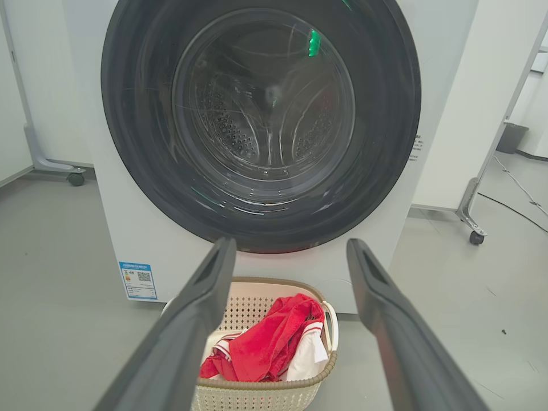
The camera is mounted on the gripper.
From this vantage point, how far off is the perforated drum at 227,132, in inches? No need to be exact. About 20in
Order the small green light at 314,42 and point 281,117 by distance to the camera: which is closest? The small green light at 314,42
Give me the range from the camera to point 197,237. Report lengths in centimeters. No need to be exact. About 55cm
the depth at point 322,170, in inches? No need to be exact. About 19in
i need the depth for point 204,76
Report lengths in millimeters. About 447mm
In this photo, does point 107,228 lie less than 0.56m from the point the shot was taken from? No
